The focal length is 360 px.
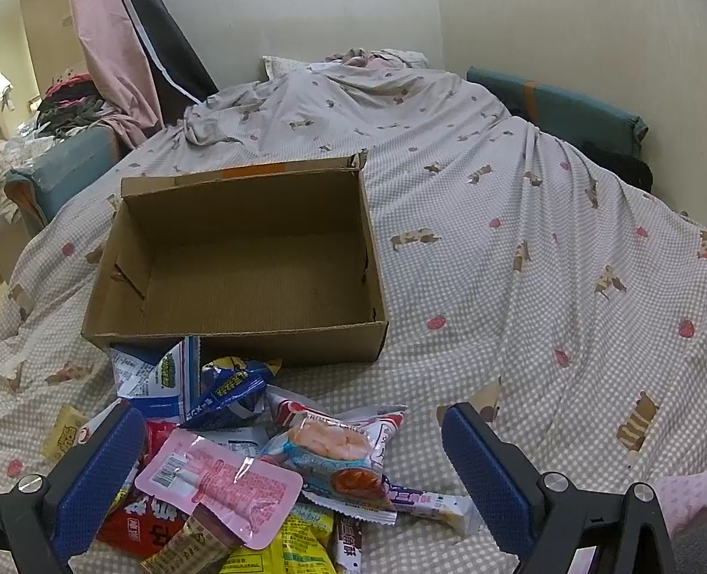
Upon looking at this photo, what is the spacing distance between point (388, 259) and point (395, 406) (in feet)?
0.78

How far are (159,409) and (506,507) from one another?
0.866 feet

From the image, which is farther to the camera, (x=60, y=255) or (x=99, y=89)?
(x=99, y=89)

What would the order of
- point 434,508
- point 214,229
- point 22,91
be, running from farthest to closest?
point 22,91
point 214,229
point 434,508

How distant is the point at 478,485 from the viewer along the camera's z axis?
0.277 feet

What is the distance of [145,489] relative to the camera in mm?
186

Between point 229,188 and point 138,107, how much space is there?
91.8 cm

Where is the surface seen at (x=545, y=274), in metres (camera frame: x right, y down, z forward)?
(0.245, -0.018, 0.412)

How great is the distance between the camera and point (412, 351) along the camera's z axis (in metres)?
0.35

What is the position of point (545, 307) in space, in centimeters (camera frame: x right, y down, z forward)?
(22.0, 2.1, 37.0)

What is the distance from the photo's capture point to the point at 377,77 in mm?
1256

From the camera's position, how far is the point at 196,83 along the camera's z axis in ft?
3.96

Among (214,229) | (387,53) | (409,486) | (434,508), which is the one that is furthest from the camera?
(387,53)

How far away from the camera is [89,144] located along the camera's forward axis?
25.41 inches

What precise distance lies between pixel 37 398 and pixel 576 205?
79.5cm

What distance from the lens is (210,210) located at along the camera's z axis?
0.39 meters

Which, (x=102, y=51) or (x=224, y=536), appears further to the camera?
(x=102, y=51)

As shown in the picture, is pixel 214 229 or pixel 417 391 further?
pixel 214 229

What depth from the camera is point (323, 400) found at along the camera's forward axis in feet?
1.00

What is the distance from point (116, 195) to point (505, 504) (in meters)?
0.76

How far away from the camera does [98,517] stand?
60mm

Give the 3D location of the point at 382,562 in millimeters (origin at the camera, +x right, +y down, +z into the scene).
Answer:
(28, 181, 190)

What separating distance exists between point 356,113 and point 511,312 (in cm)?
102.2
